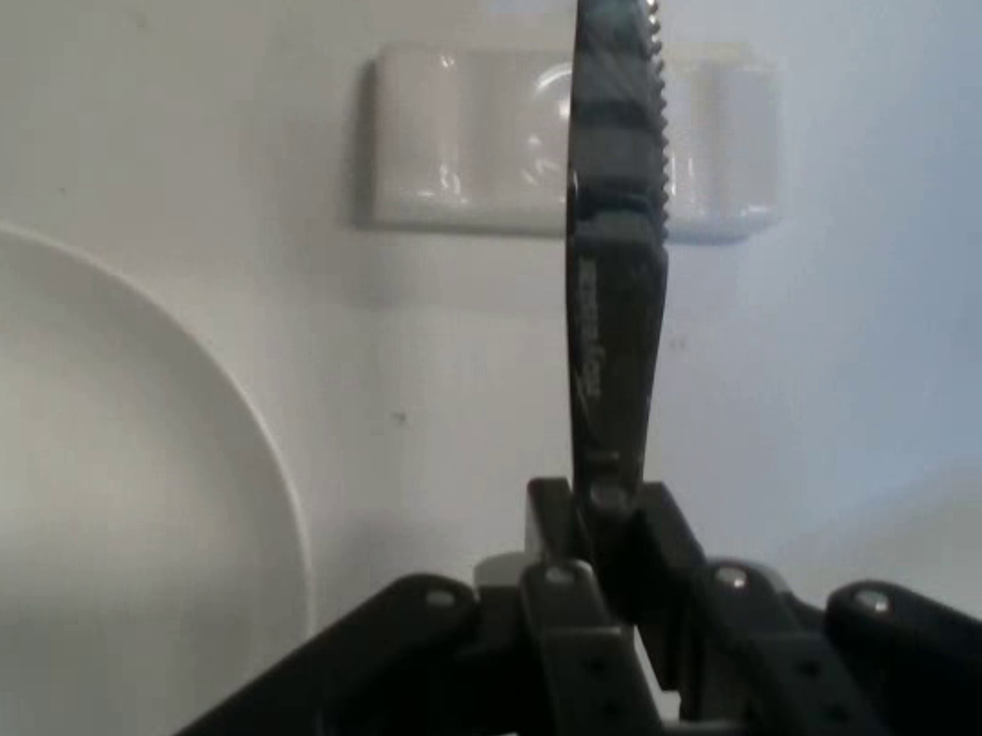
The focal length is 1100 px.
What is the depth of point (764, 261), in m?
0.287
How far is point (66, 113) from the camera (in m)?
0.271
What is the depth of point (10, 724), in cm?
26.3
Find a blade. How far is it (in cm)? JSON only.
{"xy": [614, 224], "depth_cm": 17.0}
